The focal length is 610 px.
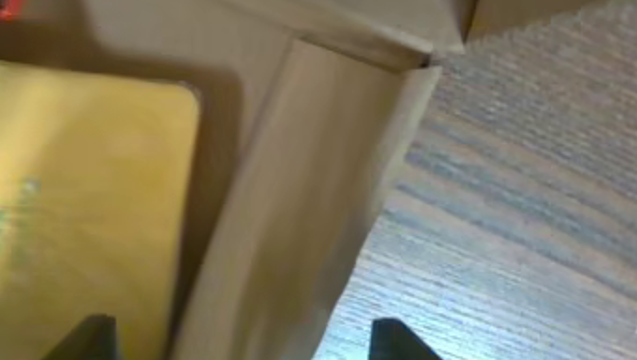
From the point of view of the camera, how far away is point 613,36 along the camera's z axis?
0.191 m

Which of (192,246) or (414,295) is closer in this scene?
(192,246)

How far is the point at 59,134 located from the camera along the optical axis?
0.151 m

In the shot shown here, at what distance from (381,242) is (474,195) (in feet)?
0.107

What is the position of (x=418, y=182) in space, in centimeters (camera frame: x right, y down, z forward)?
(3.0, 0.0, 19.3)

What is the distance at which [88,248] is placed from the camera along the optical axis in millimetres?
158

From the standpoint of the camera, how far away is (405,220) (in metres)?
0.196

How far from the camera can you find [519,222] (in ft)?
0.667

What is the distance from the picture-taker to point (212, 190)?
17.8 centimetres

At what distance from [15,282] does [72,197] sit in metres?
0.026

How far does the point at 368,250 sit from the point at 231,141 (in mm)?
56

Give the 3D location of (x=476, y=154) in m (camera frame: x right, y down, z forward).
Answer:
(0.048, -0.008, 0.194)

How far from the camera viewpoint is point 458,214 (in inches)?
7.82

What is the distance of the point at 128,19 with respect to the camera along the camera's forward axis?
0.161m

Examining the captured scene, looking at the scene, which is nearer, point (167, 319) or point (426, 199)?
point (167, 319)

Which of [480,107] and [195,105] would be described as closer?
[195,105]

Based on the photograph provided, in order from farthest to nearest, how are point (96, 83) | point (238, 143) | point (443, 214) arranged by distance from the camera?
point (443, 214) → point (238, 143) → point (96, 83)

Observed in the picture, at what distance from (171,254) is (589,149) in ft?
0.435

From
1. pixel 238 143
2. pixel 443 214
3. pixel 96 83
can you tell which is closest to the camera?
pixel 96 83

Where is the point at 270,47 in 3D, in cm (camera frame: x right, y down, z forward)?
(-1.4, -3.8, 17.1)

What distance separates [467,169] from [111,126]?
108 millimetres

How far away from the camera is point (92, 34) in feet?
0.526

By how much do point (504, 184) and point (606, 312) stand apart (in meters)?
0.059
